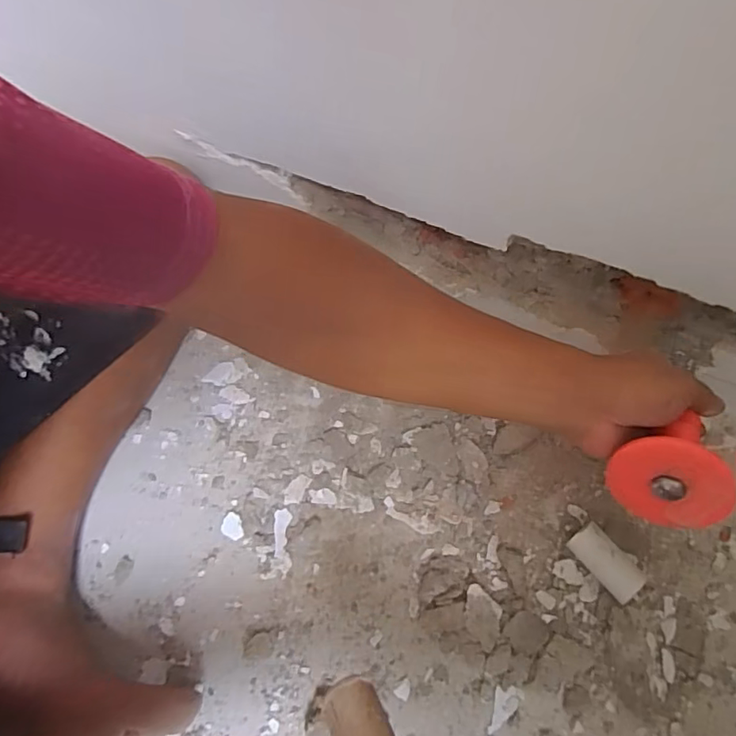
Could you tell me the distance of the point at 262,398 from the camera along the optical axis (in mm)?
565

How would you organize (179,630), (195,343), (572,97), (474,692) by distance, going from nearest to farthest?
(572,97), (474,692), (179,630), (195,343)

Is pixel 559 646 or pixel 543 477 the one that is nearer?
pixel 559 646

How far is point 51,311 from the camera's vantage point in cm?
48.2

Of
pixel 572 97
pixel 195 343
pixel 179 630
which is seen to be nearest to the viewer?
pixel 572 97

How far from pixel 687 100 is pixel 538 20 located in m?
0.122

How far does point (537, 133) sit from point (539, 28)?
8.0cm

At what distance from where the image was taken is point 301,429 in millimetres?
544

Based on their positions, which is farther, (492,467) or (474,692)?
(492,467)

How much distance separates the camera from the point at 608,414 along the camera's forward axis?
0.337 m

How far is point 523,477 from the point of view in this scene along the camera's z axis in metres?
0.504

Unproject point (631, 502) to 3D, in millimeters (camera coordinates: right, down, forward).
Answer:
(187, 95, 367)

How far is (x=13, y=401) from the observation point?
0.469 meters

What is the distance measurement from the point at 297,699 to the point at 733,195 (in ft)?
1.731

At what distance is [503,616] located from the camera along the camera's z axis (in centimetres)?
44.8

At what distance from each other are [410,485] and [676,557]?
0.810 feet

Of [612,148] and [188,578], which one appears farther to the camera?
[188,578]

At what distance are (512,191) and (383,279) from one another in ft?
0.654

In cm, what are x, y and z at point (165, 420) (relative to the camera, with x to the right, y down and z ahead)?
(-19.1, 5.1, 56.5)

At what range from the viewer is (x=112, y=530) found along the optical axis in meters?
0.522

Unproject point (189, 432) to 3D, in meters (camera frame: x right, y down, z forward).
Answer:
(-0.167, 0.062, 0.558)

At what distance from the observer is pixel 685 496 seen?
0.332 m

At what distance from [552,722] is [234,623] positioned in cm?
26.6
